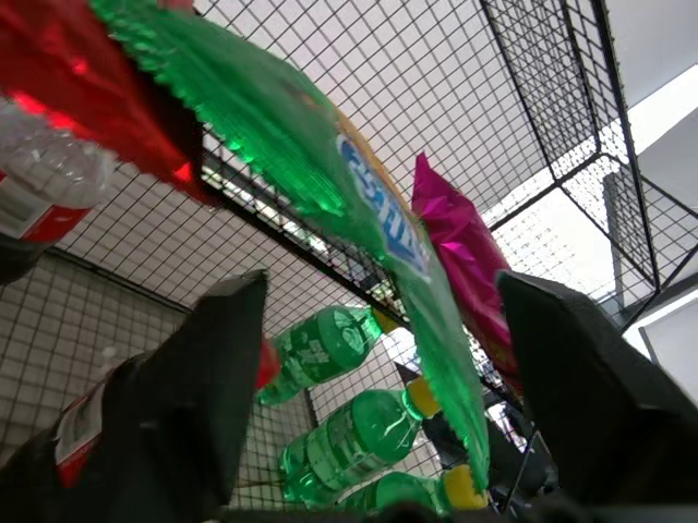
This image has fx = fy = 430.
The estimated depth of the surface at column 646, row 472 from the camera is 2.6 in.
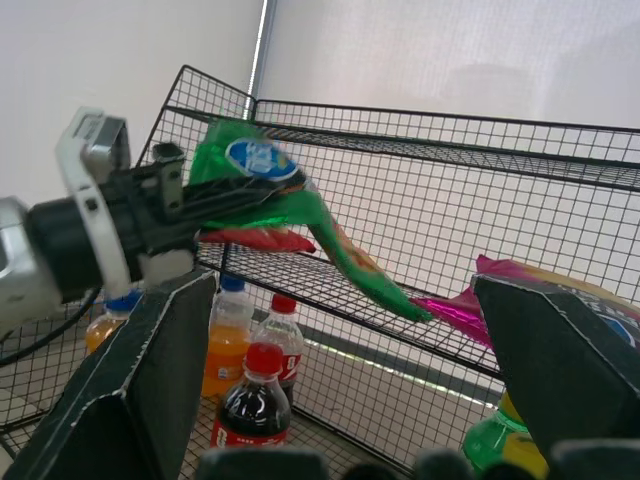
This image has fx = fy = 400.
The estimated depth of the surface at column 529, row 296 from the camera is 3.2 in.
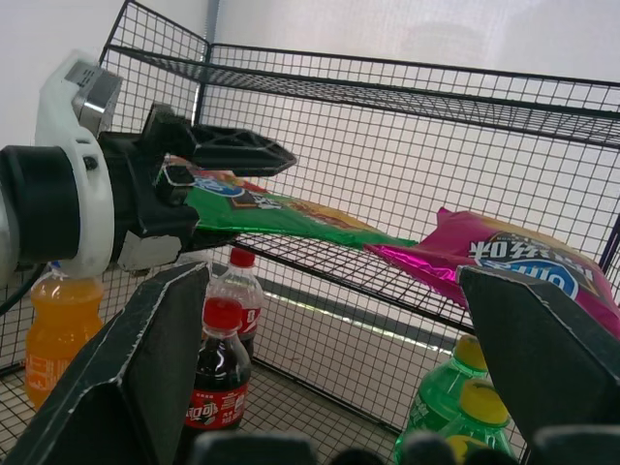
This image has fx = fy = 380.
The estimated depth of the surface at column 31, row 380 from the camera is 12.2 in.
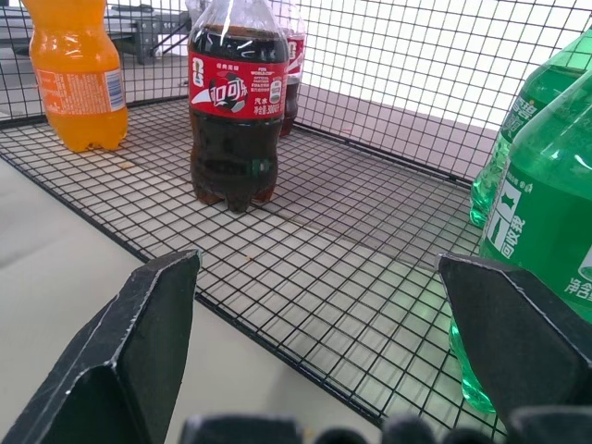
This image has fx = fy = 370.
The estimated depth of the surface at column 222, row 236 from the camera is 9.3 in.
